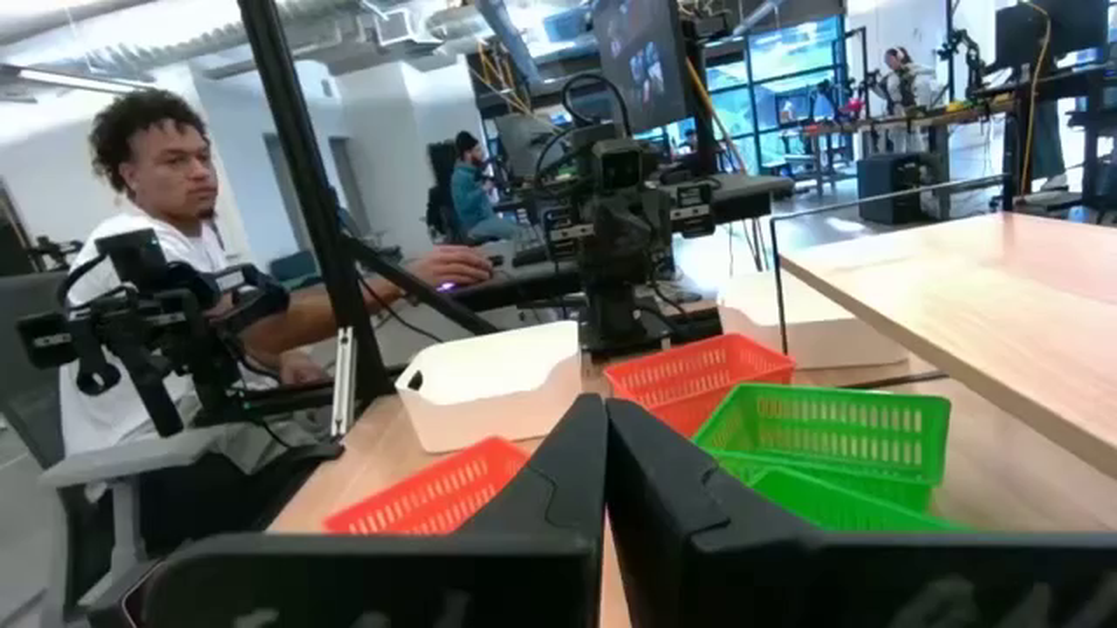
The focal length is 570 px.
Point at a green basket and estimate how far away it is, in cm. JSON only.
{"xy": [859, 436], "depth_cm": 42.4}
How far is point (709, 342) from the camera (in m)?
0.588
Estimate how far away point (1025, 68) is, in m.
3.566
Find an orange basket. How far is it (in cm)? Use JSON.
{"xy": [428, 505], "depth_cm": 44.1}
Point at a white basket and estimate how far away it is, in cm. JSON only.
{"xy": [501, 377], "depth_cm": 59.3}
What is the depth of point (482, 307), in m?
1.069
